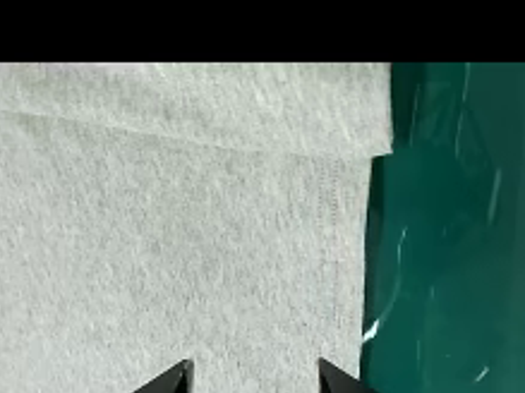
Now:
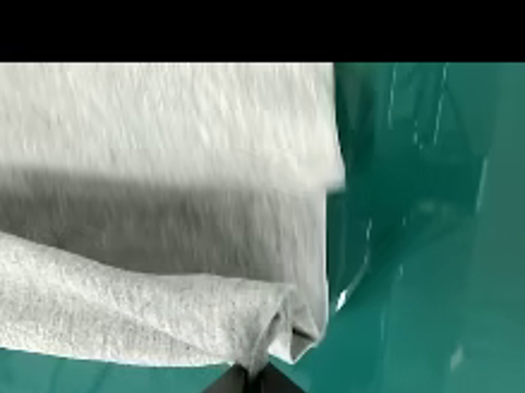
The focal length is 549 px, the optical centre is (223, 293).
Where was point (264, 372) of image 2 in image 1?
on the gripper
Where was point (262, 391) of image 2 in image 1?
on the gripper
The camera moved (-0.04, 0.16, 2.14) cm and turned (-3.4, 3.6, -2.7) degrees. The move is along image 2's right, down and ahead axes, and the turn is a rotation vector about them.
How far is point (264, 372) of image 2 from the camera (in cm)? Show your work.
Same point in image 1: it moves with the camera, so can't triangulate
Depth by eye ≈ 15.7 cm
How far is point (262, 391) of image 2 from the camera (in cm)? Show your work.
Same point in image 1: it moves with the camera, so can't triangulate
Depth by eye ≈ 14.7 cm
